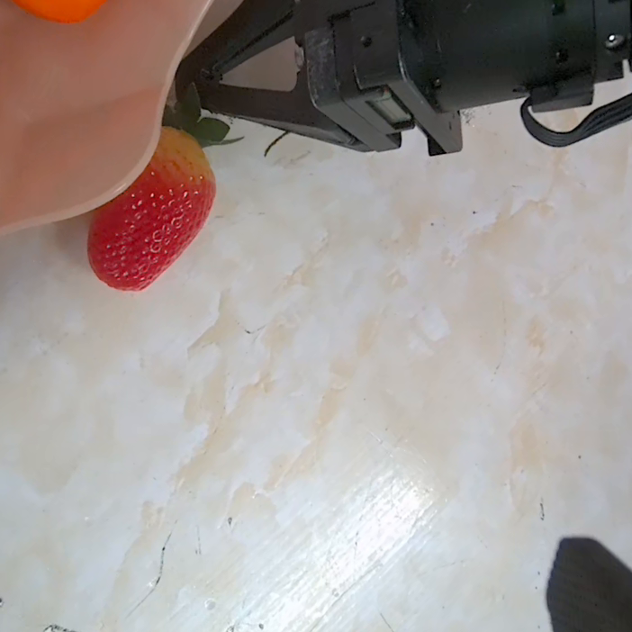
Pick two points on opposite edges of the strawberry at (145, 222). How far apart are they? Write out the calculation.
Physical size ≈ 5.8 cm
Endpoints: (98, 278), (205, 153)
Size in pixels = √((205 - 98)² + (278 - 153)²) = 165 px
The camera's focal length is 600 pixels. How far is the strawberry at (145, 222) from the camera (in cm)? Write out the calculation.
Distance = focal length × physical size / size in pixels = 600 × 5.8 / 165 = 21.1 cm
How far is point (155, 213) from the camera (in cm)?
21.5
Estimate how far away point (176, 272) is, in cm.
24.3
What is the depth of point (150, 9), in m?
0.21
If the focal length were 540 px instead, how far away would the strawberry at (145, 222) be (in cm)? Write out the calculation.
Distance = focal length × physical size / size in pixels = 540 × 5.8 / 165 = 19.0 cm
